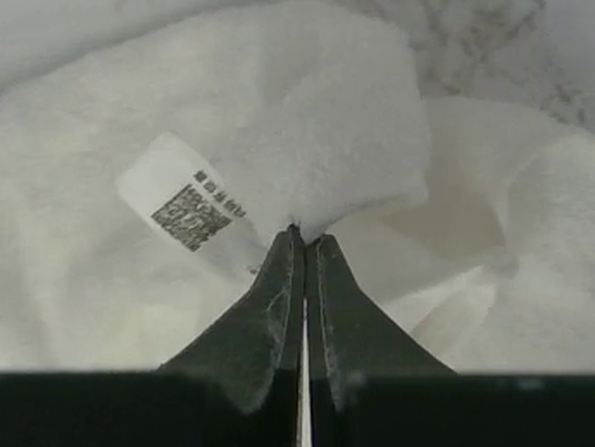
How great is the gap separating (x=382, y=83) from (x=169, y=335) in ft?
0.449

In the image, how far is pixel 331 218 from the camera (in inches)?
6.09

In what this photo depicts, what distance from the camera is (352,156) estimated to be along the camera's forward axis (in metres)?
0.157

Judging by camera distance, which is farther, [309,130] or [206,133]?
[206,133]

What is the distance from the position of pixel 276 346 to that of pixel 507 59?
138 millimetres

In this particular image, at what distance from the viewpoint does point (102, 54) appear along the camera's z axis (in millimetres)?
238

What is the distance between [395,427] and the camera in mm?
34

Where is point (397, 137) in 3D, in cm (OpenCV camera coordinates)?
(2.3, -2.0, 15.6)

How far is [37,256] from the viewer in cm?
26.3

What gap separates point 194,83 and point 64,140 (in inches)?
2.27

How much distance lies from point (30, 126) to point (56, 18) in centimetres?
4.5

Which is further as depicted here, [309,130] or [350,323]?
[309,130]

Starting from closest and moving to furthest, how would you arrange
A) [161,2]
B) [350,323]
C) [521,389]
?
[521,389], [350,323], [161,2]

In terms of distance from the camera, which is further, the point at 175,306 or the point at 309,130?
the point at 175,306

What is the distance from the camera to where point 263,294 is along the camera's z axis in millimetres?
109

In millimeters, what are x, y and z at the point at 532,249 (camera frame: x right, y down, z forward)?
(74, 8, 211)

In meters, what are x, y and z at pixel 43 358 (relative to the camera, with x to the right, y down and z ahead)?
(-0.100, 0.053, 0.275)

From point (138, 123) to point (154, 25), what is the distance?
0.121 feet

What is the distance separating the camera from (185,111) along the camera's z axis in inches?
8.99

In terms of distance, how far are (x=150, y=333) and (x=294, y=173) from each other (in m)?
0.125

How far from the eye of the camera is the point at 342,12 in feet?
0.666

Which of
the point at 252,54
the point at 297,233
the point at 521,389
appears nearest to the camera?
the point at 521,389

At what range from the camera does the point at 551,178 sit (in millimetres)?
198
